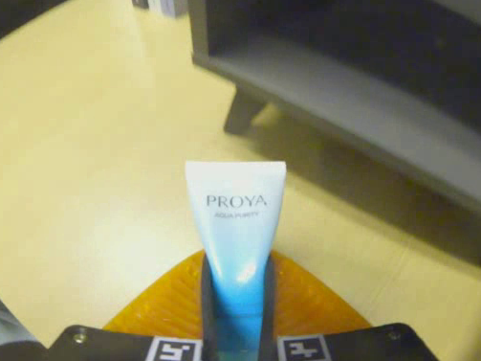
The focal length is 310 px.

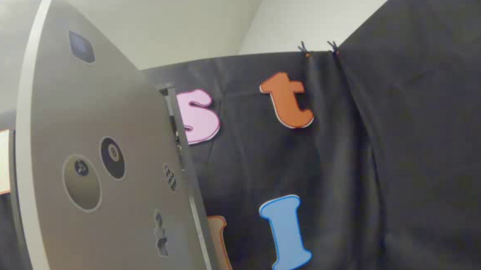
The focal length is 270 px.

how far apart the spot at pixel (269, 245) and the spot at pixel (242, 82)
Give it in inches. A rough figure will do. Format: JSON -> {"result_in": 17}
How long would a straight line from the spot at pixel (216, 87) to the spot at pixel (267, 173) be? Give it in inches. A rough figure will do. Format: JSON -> {"result_in": 11}
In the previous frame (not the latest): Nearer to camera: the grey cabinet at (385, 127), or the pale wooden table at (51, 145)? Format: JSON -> {"result": "grey cabinet"}
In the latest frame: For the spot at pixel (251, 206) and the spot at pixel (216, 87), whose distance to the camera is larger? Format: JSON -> {"result": "spot at pixel (216, 87)"}
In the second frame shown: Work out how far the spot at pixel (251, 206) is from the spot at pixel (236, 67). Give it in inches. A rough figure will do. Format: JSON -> {"result_in": 16}
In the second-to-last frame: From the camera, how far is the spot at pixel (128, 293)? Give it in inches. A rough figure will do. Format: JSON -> {"result_in": 10}
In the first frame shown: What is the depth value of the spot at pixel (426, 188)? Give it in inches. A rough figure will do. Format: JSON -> {"result_in": 12}
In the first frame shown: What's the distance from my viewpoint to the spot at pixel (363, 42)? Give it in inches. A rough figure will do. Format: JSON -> {"result_in": 10}
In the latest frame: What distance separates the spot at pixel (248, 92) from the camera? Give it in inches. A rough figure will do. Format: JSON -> {"result_in": 26}
